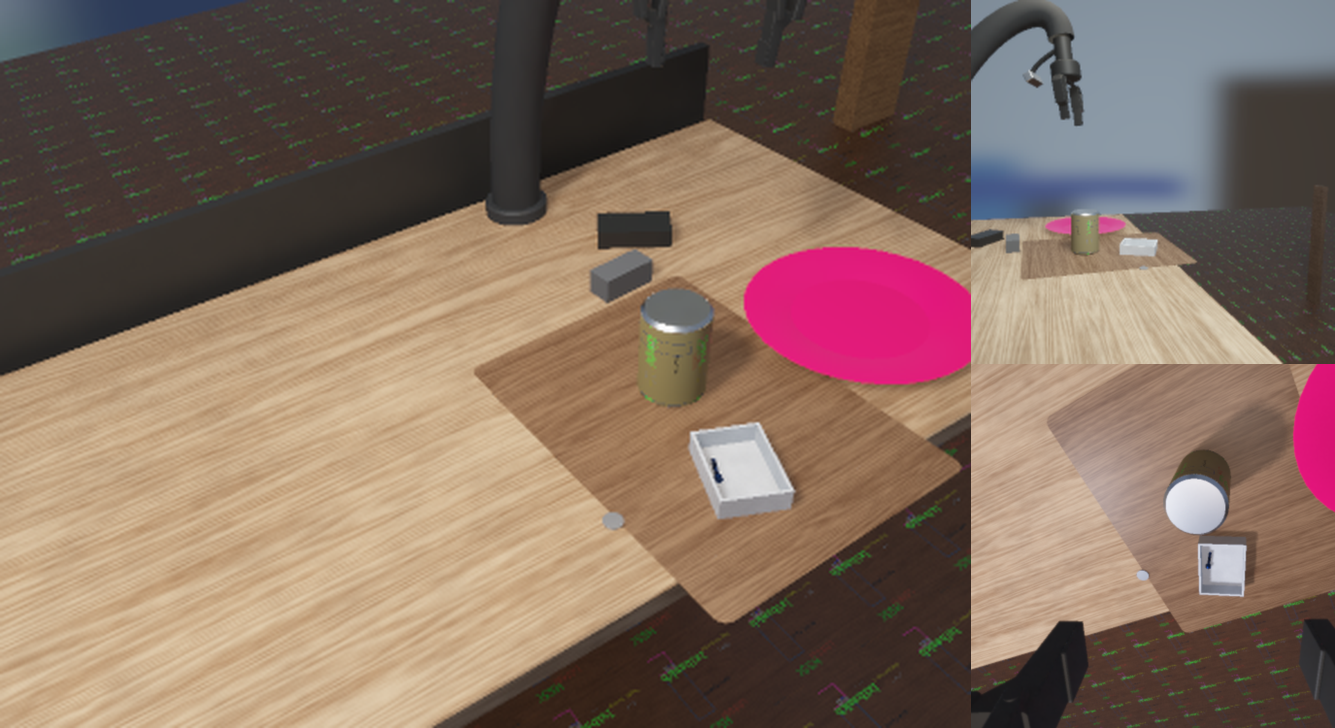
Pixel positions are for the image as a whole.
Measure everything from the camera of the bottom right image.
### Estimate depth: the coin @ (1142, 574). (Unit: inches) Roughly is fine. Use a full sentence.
The coin @ (1142, 574) is at a depth of 22 in.

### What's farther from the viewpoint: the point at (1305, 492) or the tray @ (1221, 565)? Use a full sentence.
Of the point at (1305, 492) and the tray @ (1221, 565), the one sitting further away is the tray @ (1221, 565).

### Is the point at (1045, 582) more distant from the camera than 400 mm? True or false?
true

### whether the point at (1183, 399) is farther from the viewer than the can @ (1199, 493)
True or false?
true

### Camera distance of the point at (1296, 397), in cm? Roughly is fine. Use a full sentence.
The point at (1296, 397) lies at roughly 38 cm from the camera.

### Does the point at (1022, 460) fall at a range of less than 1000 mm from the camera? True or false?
true

